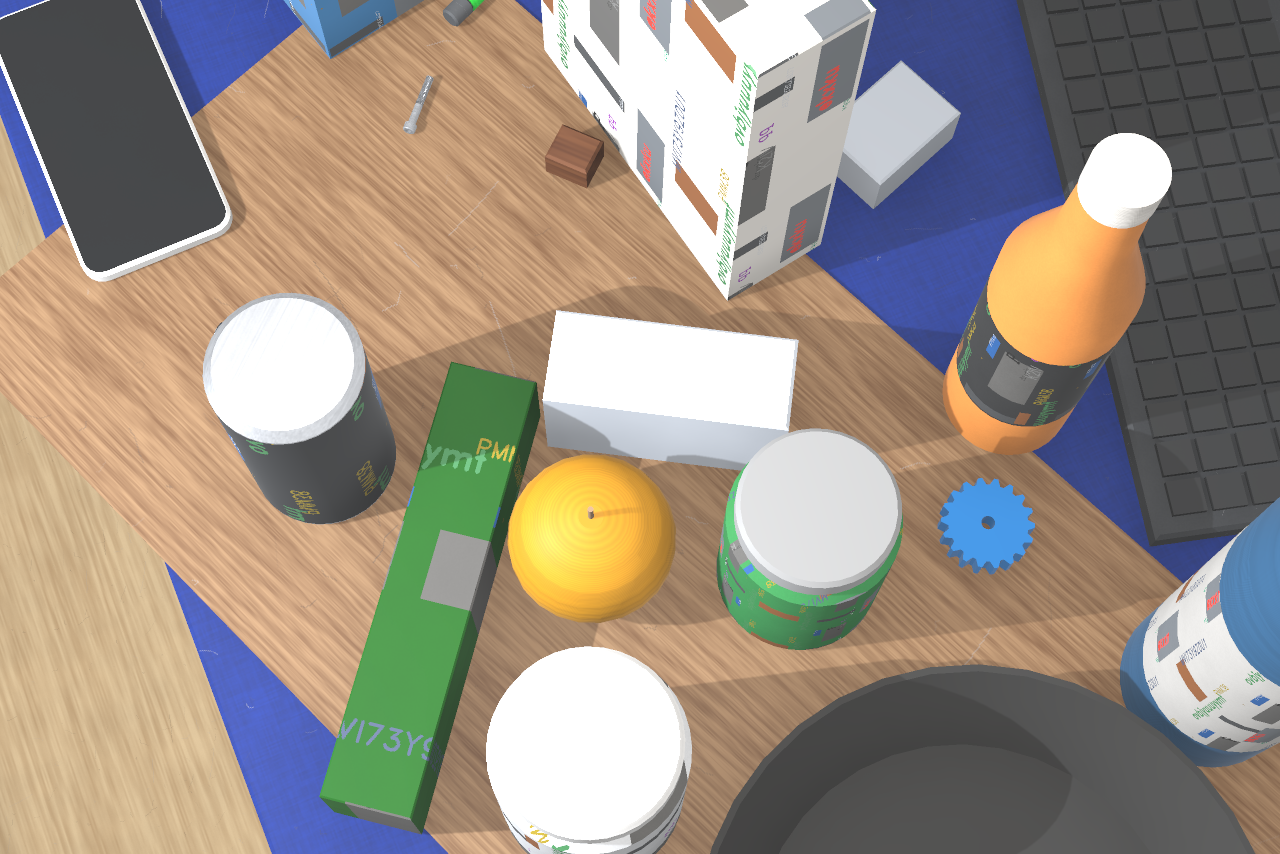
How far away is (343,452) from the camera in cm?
79.3

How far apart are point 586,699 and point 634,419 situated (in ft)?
0.50

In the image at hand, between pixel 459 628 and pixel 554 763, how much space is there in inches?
4.29

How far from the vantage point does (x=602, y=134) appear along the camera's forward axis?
0.94 metres

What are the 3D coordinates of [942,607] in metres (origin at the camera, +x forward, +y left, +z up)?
(0.861, -0.138, -0.082)

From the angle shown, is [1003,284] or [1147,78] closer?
[1003,284]

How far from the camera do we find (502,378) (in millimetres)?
846

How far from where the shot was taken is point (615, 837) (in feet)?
2.35

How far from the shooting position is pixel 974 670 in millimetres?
806

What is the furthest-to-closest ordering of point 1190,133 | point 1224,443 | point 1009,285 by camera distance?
point 1190,133 > point 1224,443 > point 1009,285

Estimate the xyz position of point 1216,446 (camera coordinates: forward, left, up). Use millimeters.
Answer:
(872, -266, -9)

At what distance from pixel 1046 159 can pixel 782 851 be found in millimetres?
366

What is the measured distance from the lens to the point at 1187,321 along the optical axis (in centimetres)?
89.6

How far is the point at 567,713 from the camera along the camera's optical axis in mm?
724

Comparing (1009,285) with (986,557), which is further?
(986,557)

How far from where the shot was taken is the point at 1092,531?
874 mm

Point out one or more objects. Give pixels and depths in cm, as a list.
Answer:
- bolt (418,106): 93.8 cm
- gear (982,540): 86.0 cm

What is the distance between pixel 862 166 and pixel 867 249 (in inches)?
1.64
